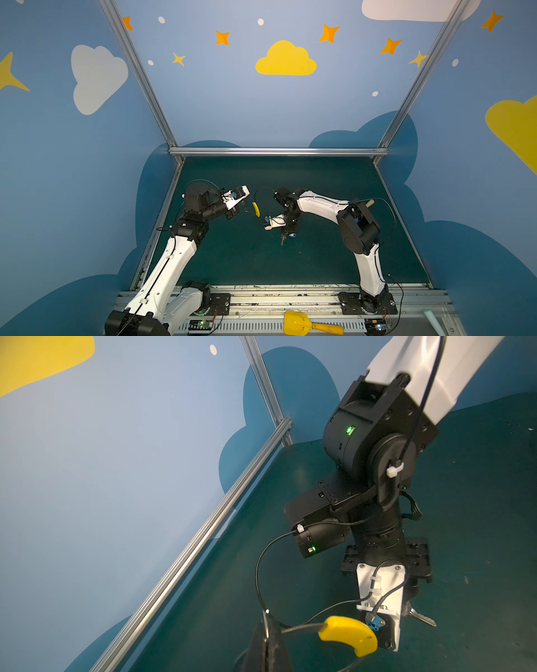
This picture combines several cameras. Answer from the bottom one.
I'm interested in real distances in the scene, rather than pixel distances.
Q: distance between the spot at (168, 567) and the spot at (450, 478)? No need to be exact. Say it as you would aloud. Seventy-one centimetres.
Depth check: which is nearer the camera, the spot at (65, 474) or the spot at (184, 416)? The spot at (65, 474).
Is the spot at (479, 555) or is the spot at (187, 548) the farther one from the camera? The spot at (187, 548).
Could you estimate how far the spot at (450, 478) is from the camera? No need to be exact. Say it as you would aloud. Forty centimetres.
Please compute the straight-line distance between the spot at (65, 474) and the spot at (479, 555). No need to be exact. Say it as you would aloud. Seventy-three centimetres.
